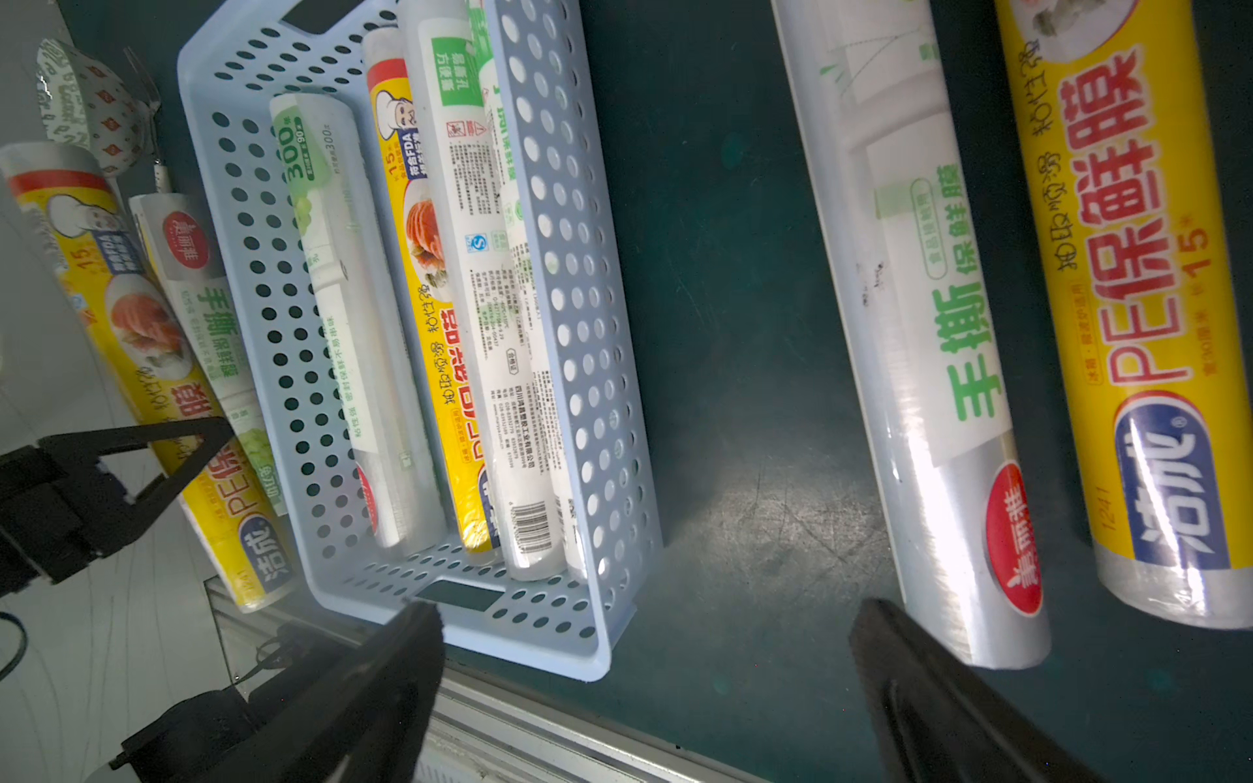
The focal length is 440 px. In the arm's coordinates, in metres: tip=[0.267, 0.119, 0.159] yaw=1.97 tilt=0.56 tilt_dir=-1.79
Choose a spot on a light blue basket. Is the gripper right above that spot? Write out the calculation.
Light blue basket: at (555, 624)
Going straight down, the gripper lands at: (783, 445)
Gap right in the image ≈ -0.097 m
Gap up in the image ≈ -0.085 m
Image right, in the arm's axes = (cos(yaw), sin(yaw)) = (cos(1.97), sin(1.97)) = (-0.389, 0.921)
Image up, in the arm's axes = (-sin(yaw), cos(yaw)) = (-0.921, -0.389)
Move = gap right · image right + gap up · image up = -0.097 · (-0.389, 0.921) + (-0.085) · (-0.921, -0.389) = (0.116, -0.056) m
New position = tip + move = (0.267, 0.119) + (0.116, -0.056) = (0.383, 0.063) m
Distance to move = √(0.116² + (-0.056)²) = 0.129 m
Lined up (within 0.02 m)? 0.129 ≥ 0.02, so no
